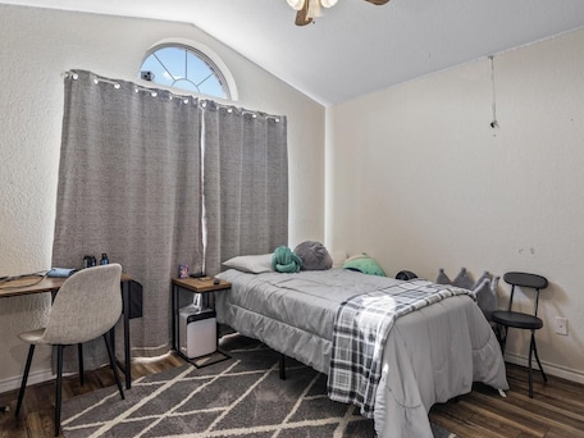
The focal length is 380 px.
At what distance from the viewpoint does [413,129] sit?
360cm

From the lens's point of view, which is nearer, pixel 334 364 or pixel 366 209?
pixel 334 364

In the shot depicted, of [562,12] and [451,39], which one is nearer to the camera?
[562,12]

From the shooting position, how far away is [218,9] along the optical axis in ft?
10.1

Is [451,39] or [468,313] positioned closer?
[468,313]

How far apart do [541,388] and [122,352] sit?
3.12m

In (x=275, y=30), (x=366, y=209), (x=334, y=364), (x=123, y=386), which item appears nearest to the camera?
(x=334, y=364)

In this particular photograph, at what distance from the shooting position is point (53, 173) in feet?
9.38

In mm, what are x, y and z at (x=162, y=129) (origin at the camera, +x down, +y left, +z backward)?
(-767, 1109, -3237)

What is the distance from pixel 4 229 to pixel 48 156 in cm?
58

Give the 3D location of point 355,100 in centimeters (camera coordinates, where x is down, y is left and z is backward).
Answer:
(-134, -72, -417)

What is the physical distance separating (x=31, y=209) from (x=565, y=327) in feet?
13.0

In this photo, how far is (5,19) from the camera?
8.72ft

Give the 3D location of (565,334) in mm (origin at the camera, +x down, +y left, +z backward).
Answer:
(836, -1982, -2695)

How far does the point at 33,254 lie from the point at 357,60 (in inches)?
122

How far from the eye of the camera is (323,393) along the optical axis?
2565mm

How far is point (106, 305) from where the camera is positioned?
2.39 metres

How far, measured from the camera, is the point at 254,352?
3.30 metres

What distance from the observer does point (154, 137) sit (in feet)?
10.5

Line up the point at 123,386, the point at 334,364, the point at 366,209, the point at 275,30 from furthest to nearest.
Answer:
the point at 366,209 → the point at 275,30 → the point at 123,386 → the point at 334,364

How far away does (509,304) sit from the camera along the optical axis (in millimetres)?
2944

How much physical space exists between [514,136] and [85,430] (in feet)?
11.5

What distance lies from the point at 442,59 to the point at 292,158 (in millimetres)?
1824
